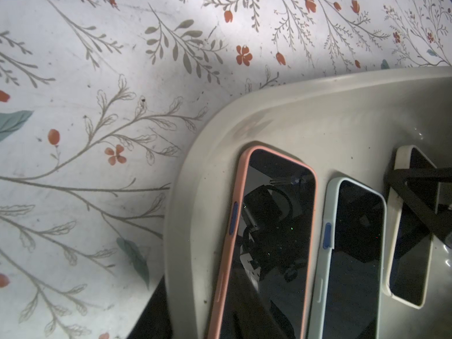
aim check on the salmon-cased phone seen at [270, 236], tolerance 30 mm no
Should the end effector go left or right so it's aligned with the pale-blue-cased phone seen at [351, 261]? right
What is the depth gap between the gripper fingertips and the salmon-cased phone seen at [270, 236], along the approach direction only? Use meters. 0.038 m
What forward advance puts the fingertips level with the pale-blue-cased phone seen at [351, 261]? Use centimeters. 5.1 cm
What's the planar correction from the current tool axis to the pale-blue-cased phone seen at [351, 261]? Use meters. 0.126 m right; 0.051 m down
